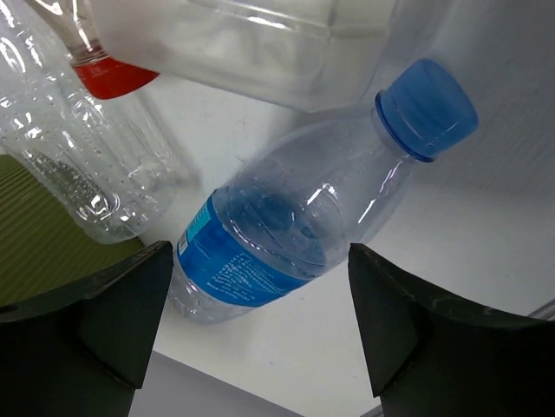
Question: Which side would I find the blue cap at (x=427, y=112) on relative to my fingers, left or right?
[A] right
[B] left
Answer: [A]

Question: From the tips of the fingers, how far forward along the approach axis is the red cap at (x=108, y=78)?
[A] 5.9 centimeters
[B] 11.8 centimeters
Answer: [A]

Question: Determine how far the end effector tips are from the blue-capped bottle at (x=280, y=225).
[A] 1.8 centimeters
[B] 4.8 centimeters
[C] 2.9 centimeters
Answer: [C]

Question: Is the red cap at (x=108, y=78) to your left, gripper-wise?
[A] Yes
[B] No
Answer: [A]

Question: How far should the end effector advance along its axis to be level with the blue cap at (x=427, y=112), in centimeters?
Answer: 1.3 centimeters.

